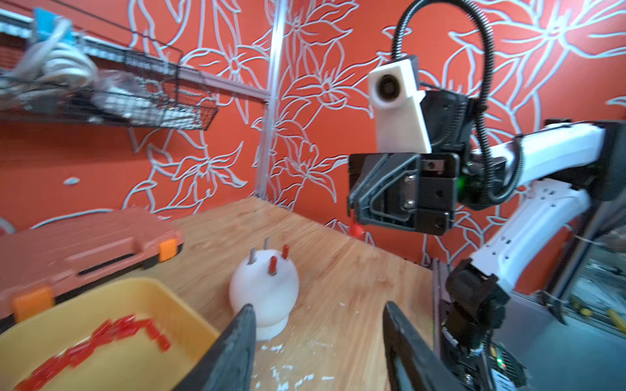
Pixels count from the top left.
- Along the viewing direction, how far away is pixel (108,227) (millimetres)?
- Approximately 466 millimetres
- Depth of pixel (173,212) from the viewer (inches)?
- Approximately 27.4 inches
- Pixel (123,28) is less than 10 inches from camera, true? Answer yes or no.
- No
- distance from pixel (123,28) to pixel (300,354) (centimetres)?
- Approximately 69.9 centimetres
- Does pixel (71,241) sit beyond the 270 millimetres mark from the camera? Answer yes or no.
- Yes
